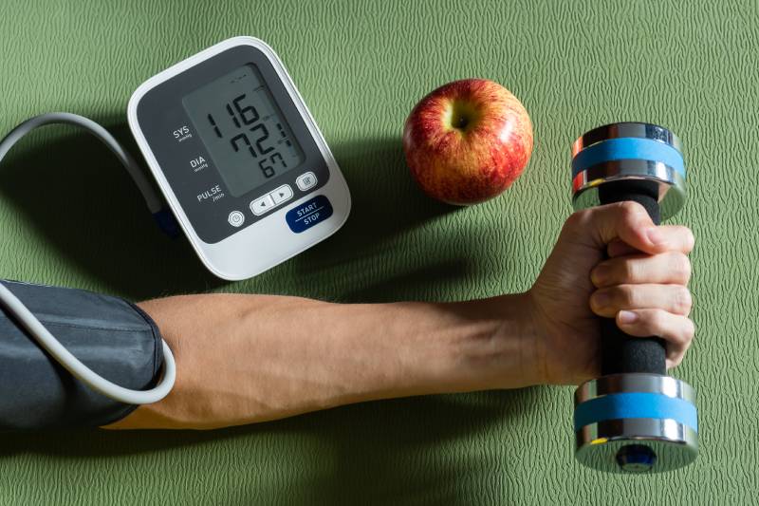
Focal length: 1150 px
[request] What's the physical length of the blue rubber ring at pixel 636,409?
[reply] 6.1 cm
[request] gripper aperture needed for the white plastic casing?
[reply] 10.2 cm
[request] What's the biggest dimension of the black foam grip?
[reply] 10.1 cm
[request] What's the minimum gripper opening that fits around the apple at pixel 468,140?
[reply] 7.7 cm
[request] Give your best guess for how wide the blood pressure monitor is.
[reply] 10.2 cm
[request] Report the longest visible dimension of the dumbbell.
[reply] 18.1 cm
